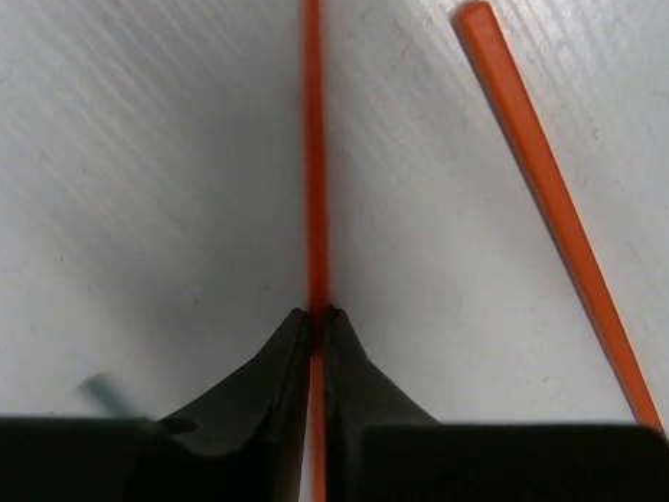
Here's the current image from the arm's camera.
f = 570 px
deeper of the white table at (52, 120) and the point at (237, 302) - The point at (237, 302)
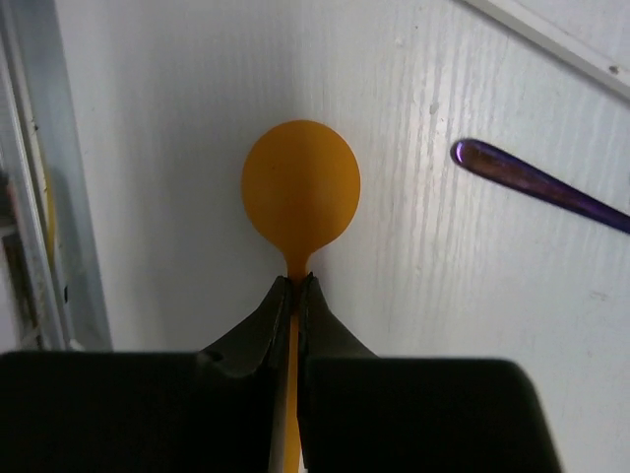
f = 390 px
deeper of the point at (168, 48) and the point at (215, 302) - The point at (215, 302)
